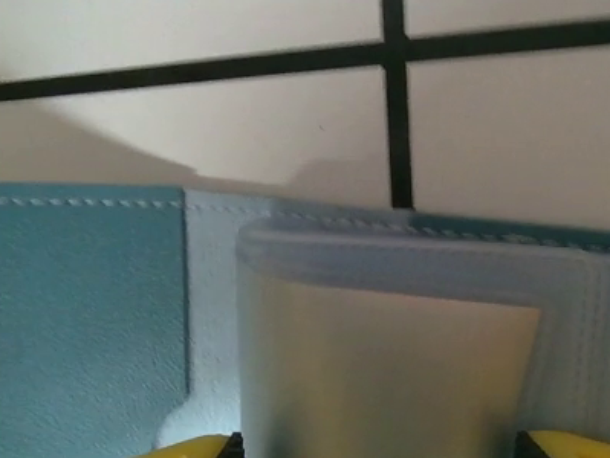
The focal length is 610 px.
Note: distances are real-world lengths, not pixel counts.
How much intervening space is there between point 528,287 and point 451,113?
0.094 ft

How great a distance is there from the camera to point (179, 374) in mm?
117

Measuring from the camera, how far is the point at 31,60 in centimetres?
12.6

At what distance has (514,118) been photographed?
86mm

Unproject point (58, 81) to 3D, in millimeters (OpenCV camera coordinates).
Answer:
(-48, -29, 124)

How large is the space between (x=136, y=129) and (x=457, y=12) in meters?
0.063

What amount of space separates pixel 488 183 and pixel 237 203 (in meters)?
0.044

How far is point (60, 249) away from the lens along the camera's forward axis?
0.122m

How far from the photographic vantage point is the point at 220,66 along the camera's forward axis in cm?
10.7

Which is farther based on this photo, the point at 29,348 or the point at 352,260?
the point at 29,348

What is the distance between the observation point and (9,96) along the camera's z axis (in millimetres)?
131

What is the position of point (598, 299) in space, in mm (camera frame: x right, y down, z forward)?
(42, 10, 82)

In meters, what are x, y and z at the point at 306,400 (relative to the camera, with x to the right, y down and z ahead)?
(0.000, 0.026, 0.092)

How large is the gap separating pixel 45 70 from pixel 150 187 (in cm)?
3.3

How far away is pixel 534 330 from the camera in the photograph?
3.29 inches

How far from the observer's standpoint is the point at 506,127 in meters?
0.087

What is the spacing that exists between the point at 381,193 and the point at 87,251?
0.058 meters

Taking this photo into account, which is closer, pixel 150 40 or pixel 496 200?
pixel 496 200

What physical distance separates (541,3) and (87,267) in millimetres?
92

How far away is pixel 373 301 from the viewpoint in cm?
8.5

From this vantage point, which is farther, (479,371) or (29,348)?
(29,348)
